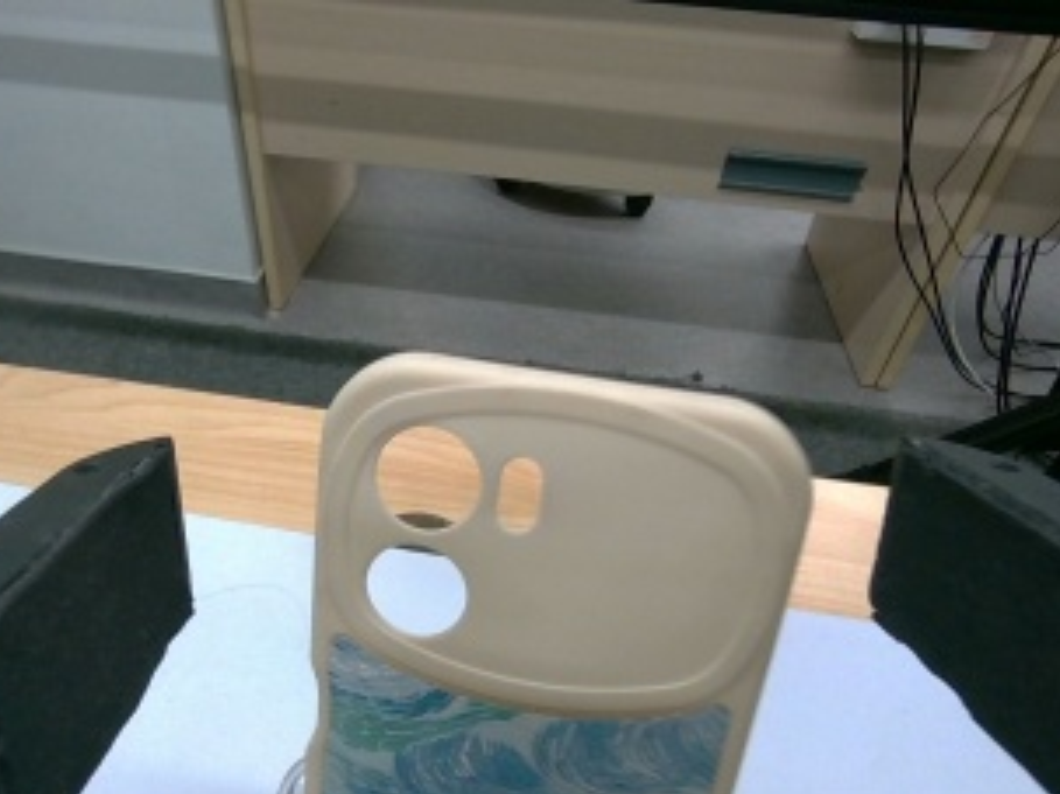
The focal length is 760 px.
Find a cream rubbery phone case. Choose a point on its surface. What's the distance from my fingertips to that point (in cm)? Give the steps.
Where the fingertips would meet: at (523, 462), depth ≈ 11.2 cm
Cream rubbery phone case: at (543, 725), depth ≈ 13.7 cm
Forward = object depth - fingertip depth = 13.7 - 11.2 = 2.5 cm
Right of the fingertips ≈ 0.6 cm
Down from the fingertips ≈ 4.9 cm
Distance = sqrt(forward^2 + right^2 + down^2) = sqrt(2.5^2 + 0.6^2 + 4.9^2) = 5.5 cm
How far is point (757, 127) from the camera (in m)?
1.17
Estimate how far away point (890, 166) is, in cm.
116.2
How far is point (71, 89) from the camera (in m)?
1.28
